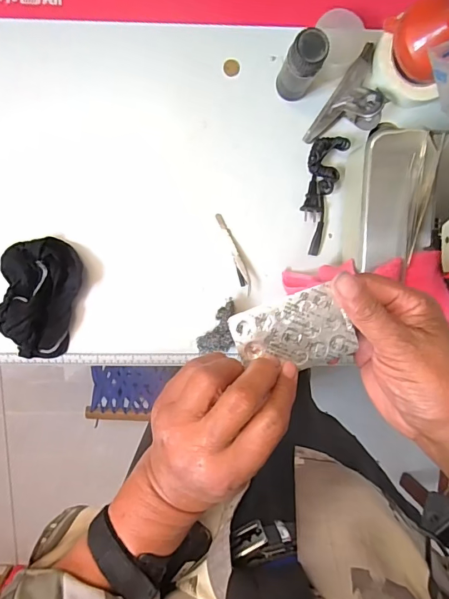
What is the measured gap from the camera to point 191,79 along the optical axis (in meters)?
0.560

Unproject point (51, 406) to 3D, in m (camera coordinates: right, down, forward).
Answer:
(-0.606, 0.376, 1.482)

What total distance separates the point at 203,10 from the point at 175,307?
408 millimetres

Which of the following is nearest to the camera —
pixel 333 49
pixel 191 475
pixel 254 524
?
pixel 191 475

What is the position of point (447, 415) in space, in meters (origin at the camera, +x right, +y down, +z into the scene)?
(0.145, 0.076, 0.274)

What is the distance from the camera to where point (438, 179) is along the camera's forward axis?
1.562 feet

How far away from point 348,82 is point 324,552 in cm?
53.8

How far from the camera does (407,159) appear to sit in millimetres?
473

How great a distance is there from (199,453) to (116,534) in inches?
4.42

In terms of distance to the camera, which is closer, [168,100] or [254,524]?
[254,524]

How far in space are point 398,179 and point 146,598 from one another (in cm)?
46.5

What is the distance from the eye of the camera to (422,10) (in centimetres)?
49.8

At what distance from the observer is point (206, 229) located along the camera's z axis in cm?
58.7

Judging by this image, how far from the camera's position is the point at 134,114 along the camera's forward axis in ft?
1.878

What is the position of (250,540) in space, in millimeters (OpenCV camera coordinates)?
(22, 201, 351)

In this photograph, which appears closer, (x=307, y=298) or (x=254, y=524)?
(x=307, y=298)

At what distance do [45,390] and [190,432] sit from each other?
136.7 cm

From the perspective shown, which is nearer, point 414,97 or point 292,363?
point 292,363

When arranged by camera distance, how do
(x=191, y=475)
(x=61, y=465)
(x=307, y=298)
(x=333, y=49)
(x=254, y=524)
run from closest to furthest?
(x=191, y=475) < (x=307, y=298) < (x=254, y=524) < (x=333, y=49) < (x=61, y=465)

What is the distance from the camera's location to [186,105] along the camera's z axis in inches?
22.29

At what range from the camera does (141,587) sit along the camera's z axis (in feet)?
0.995

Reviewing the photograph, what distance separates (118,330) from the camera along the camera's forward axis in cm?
60.3

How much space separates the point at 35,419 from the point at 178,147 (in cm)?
123.9
